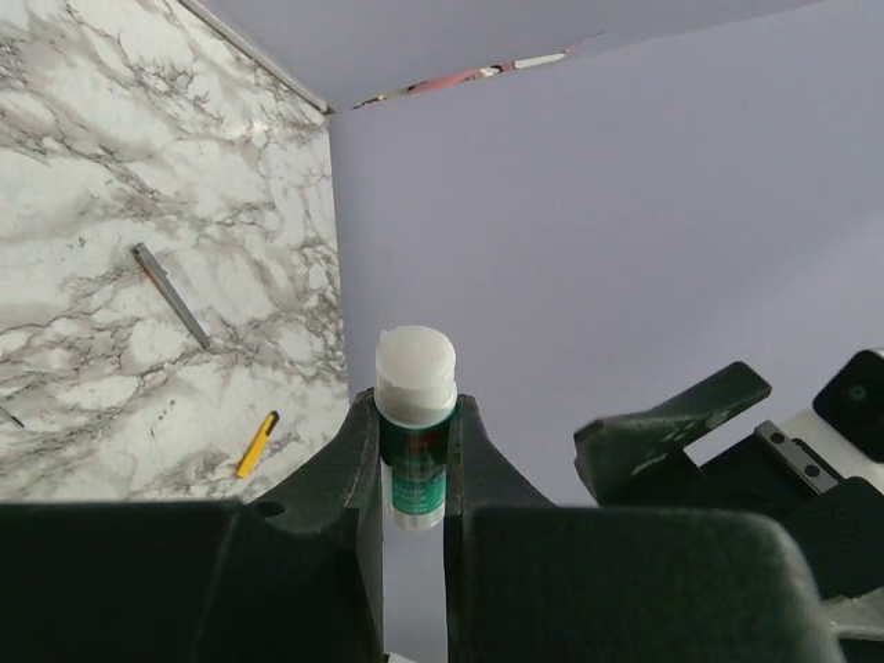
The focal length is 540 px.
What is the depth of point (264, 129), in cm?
71.8
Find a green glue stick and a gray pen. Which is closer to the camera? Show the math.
Green glue stick: pixel (416, 377), depth ≈ 11.6 cm
Gray pen: pixel (173, 293), depth ≈ 53.2 cm
Compare the depths: 11.6 < 53.2
Answer: green glue stick
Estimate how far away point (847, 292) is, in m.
0.71
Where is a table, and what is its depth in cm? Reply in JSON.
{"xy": [83, 207], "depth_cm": 45.1}
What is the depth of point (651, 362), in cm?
77.6
